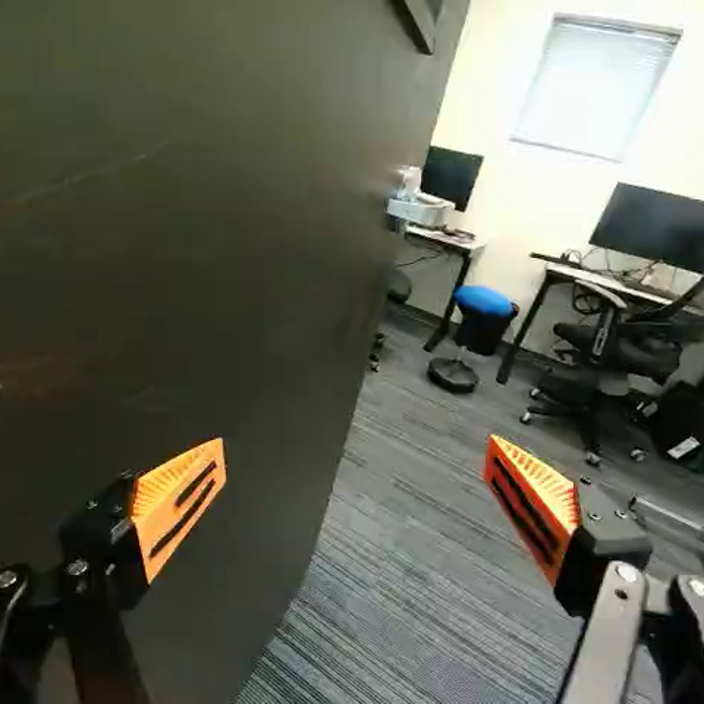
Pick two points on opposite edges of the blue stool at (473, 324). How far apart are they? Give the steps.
Actual size ≈ 63.7 cm
Endpoints: (439, 386), (493, 290)
Size in pixels = √((493 - 439)² + (386 - 290)²) = 110 px
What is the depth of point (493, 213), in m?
2.561
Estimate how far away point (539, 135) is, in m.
2.287
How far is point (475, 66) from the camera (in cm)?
232.1
